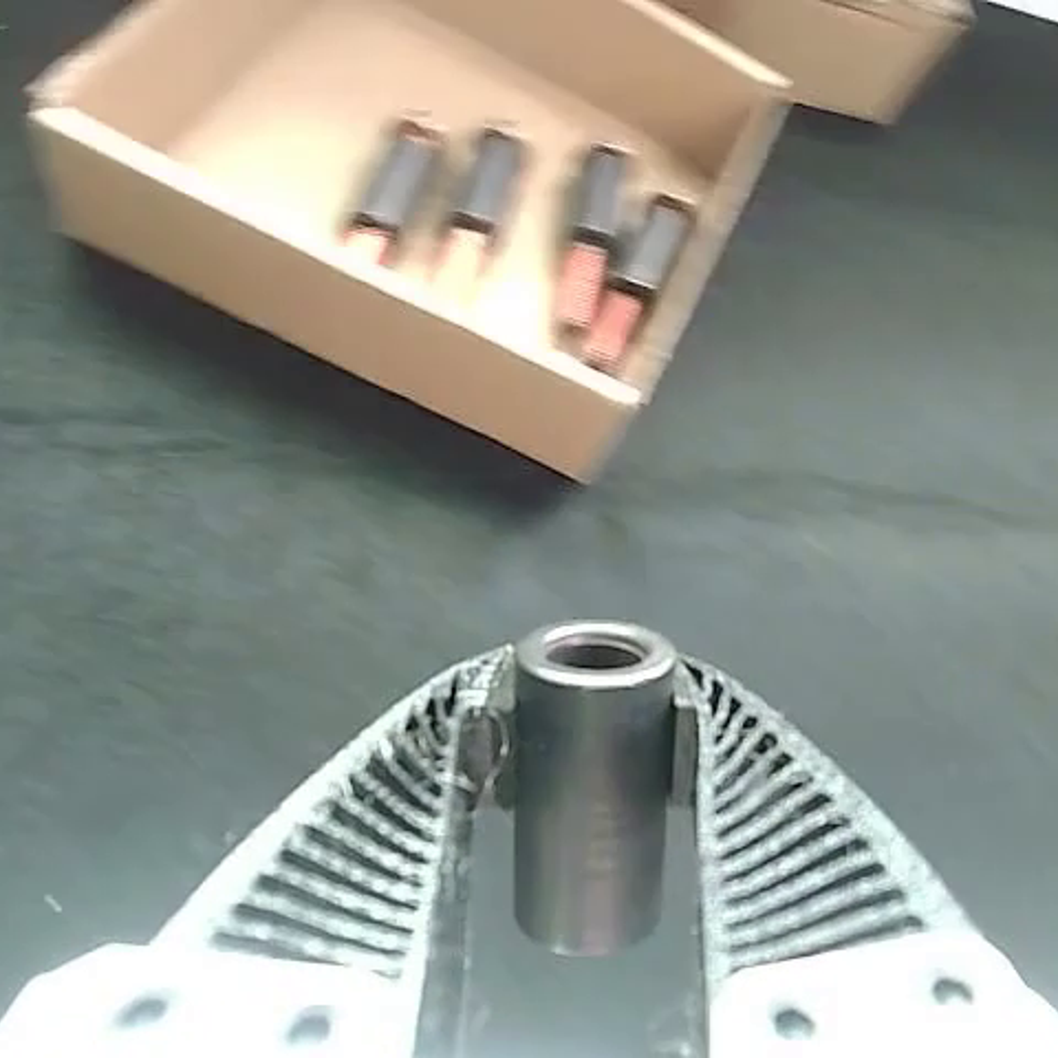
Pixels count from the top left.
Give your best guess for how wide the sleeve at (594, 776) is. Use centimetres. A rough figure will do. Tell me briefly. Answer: Somewhere near 2 cm.
